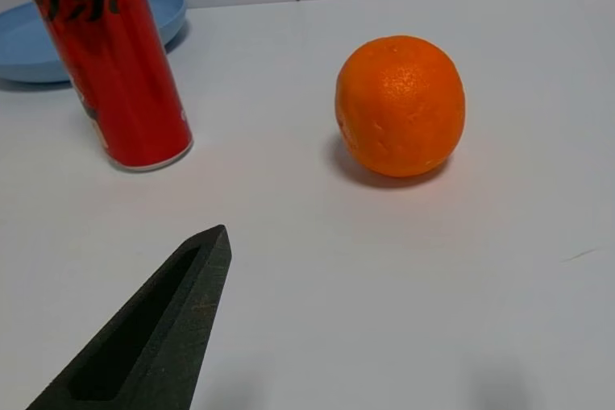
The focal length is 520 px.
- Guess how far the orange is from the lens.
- Along the camera's viewing axis, the orange is 26.5 cm out.
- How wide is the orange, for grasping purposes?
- To grasp the orange, the gripper must open about 7.0 cm.
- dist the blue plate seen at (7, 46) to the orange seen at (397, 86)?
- The direct distance between the blue plate seen at (7, 46) and the orange seen at (397, 86) works out to 46.1 cm.
